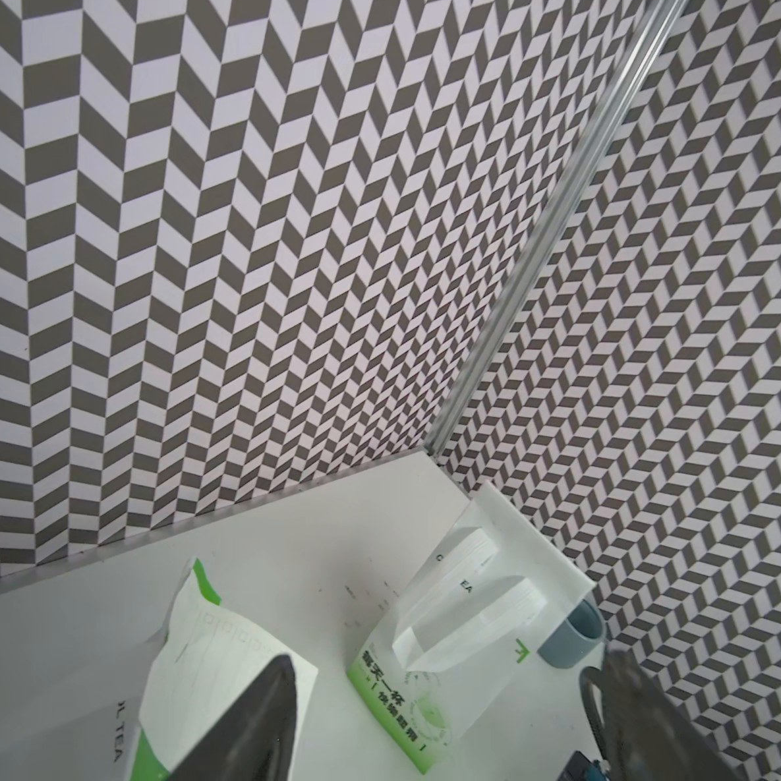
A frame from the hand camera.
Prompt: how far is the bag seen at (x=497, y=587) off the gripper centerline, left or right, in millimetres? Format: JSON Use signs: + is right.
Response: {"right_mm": 57}

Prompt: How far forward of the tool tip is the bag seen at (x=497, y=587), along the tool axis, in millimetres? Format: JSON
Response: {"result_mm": 209}

